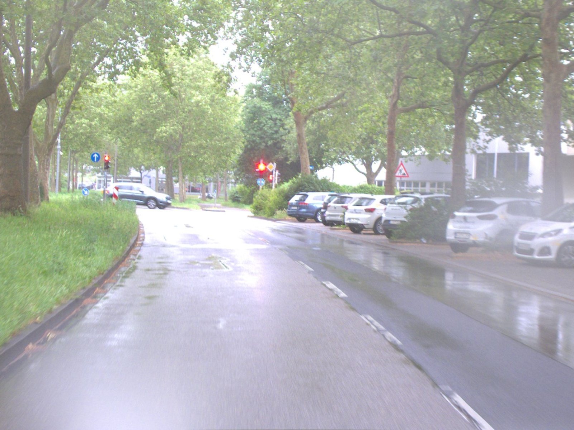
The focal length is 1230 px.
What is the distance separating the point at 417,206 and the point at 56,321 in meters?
27.4

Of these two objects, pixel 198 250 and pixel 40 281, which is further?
pixel 198 250

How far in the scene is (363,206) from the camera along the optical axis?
148 ft

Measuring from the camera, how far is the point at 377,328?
45.0 ft

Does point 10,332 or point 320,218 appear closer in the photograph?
point 10,332

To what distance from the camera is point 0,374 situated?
9.70 m

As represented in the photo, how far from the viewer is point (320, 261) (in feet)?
77.8

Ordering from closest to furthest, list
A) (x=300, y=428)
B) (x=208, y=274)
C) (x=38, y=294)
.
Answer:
(x=300, y=428)
(x=38, y=294)
(x=208, y=274)

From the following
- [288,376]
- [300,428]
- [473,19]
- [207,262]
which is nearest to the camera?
[300,428]

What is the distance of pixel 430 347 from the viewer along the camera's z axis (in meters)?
11.9

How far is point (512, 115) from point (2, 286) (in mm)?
32862

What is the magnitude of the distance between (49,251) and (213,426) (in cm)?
1120

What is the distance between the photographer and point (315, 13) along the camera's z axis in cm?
4261

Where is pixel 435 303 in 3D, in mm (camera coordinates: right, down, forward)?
(1999, 1181, 16559)

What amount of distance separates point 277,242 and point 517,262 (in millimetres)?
6647

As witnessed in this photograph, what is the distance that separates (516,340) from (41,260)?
7.23m

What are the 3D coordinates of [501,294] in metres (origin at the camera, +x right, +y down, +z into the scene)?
(5.26, 1.94, 30.10)

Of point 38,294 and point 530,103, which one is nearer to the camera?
point 38,294

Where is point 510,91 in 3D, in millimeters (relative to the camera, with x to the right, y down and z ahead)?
(7924, -4345, 43541)

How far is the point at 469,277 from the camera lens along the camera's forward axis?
3044cm

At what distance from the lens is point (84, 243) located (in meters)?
20.5

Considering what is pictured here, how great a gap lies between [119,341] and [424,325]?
357cm

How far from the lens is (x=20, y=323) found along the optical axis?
1156cm
